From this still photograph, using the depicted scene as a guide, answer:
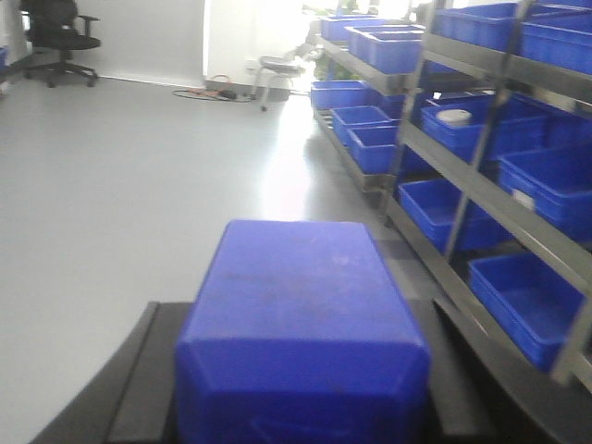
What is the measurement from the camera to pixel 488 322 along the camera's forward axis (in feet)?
5.331

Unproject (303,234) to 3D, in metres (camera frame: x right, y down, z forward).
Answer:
(0.002, 0.007, 0.115)

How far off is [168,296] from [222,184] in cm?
101.8

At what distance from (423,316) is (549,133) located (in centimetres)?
211.1

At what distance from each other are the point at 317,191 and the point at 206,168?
0.684m

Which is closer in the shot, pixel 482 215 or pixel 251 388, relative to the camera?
pixel 251 388

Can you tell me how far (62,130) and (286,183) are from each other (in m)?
1.546

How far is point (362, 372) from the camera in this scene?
0.072 m

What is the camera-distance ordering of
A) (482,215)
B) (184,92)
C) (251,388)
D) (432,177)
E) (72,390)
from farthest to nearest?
(184,92) → (432,177) → (482,215) → (72,390) → (251,388)

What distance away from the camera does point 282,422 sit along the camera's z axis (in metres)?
0.071

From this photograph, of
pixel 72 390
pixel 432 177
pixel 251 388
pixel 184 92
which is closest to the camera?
pixel 251 388

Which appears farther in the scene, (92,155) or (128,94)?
(128,94)

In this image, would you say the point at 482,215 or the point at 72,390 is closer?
the point at 72,390

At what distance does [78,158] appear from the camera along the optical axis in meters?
2.641

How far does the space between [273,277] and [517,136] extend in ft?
6.608

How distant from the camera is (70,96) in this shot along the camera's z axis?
3693 millimetres

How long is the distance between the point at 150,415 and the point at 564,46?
151.0 centimetres

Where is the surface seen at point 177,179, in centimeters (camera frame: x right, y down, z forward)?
(-65.2, -14.5, 254.6)

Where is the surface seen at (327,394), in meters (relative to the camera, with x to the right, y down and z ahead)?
(0.005, 0.029, 0.070)

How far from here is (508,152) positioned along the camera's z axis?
1.875m

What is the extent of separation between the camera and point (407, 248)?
7.152ft

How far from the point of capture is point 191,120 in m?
3.537

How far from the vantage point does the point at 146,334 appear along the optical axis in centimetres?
9.2
